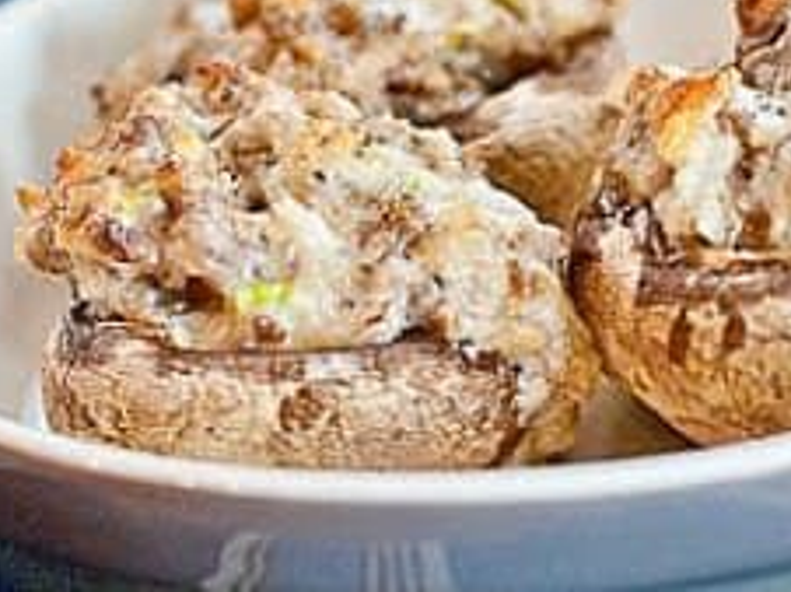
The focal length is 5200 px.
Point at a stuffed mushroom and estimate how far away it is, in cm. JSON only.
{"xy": [299, 288], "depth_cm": 48.3}
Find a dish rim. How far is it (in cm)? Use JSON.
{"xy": [614, 474], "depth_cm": 45.3}
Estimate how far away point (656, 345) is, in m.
0.481
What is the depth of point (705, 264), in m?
0.482
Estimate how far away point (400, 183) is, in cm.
49.5
